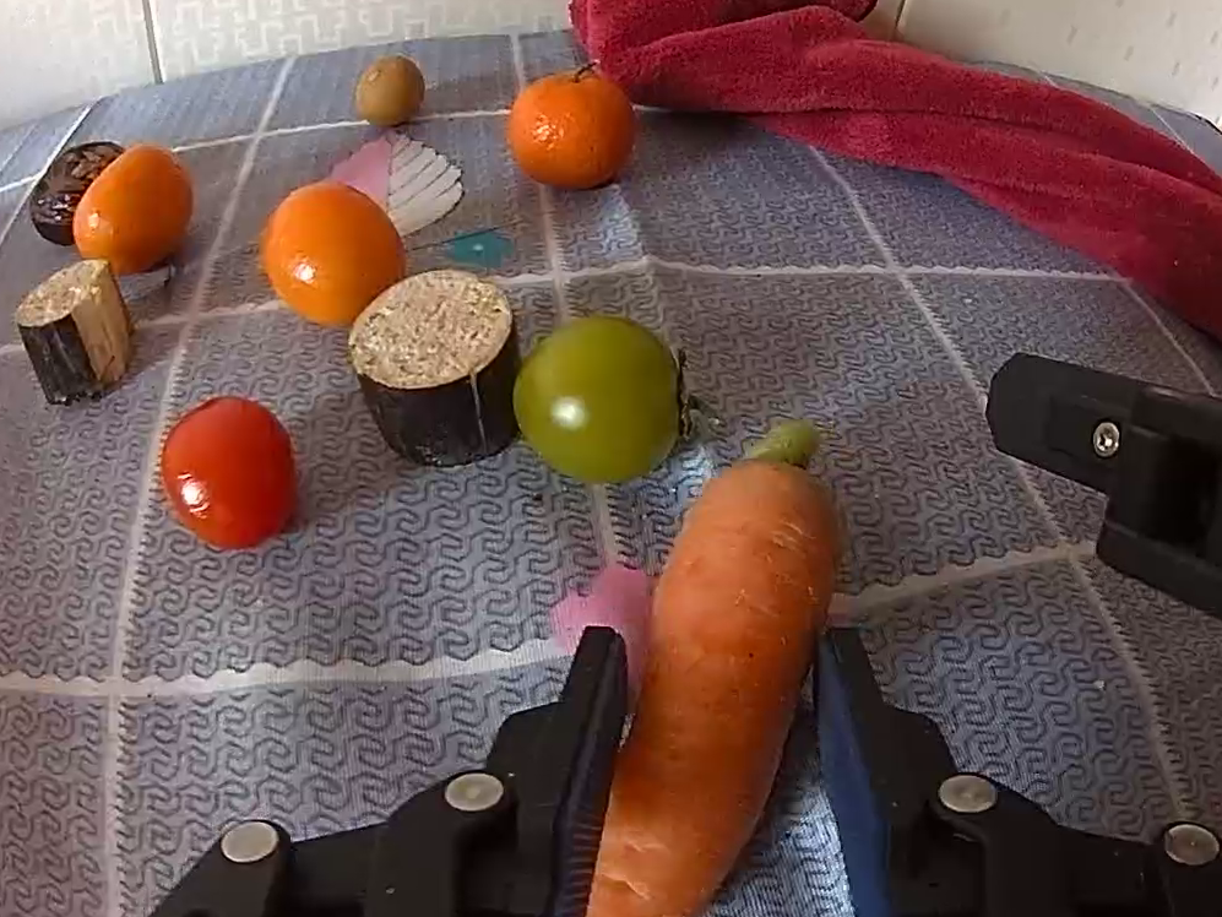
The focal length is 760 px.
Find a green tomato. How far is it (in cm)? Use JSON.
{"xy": [596, 395], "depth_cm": 13.6}
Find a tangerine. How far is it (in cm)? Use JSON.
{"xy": [330, 245], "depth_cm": 15.2}
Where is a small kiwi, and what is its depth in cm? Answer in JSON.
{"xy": [391, 85], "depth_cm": 22.1}
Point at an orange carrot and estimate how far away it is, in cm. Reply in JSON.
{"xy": [753, 566], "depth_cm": 11.0}
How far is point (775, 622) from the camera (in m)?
0.11
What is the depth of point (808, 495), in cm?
12.4
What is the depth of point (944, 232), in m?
0.25
